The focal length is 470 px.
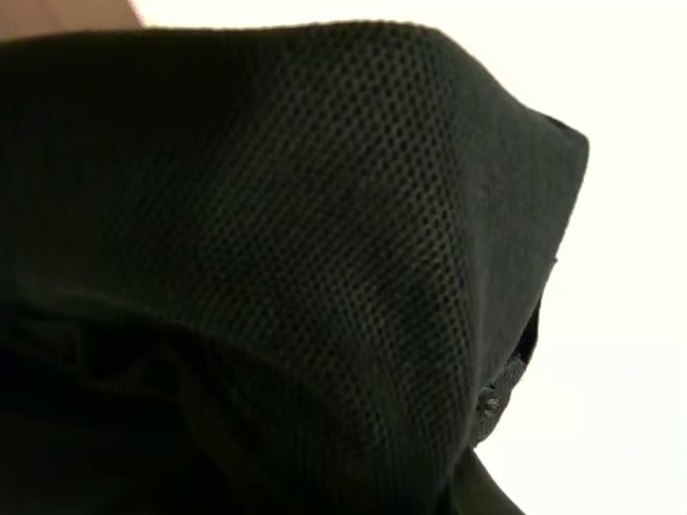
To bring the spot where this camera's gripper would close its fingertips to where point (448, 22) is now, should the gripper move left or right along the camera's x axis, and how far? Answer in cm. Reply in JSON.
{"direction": "right", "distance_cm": 6.6}

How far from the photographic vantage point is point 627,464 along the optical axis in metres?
0.502

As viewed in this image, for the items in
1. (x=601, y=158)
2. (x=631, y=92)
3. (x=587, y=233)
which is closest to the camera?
(x=631, y=92)

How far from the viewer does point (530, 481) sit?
55.6 centimetres

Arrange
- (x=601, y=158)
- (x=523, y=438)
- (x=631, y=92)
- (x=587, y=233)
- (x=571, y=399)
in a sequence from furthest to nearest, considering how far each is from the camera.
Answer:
(x=523, y=438)
(x=571, y=399)
(x=587, y=233)
(x=601, y=158)
(x=631, y=92)

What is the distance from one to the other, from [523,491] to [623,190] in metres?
0.417

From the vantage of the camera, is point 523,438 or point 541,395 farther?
point 523,438

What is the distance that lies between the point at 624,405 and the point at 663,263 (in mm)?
174

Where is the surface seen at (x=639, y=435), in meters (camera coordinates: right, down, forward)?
(0.313, 0.189, 0.473)

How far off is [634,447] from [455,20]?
18.57 inches

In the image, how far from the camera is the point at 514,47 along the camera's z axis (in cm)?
30.3

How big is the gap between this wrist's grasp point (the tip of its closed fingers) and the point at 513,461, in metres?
0.531

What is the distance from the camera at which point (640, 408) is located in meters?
0.453

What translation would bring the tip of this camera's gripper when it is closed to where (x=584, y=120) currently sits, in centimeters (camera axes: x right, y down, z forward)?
(16.6, -13.0, 22.3)

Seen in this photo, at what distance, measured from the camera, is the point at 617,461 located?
503 mm

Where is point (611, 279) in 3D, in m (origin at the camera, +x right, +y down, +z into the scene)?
(0.227, 0.019, 0.381)

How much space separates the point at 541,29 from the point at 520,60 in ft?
0.073

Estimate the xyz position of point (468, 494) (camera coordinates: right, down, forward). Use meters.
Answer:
(0.016, 0.030, 0.058)

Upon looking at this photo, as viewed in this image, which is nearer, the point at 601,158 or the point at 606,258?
the point at 601,158

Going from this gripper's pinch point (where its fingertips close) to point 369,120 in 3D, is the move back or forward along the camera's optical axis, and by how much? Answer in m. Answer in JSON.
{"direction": "back", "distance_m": 0.041}

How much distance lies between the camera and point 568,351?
432mm

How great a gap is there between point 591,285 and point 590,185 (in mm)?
95

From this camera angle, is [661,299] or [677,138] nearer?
[677,138]

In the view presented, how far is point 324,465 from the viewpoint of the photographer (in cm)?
6.0

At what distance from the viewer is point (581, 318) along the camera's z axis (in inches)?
16.11

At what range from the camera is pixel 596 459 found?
0.509 m

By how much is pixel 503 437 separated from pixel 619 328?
193 mm
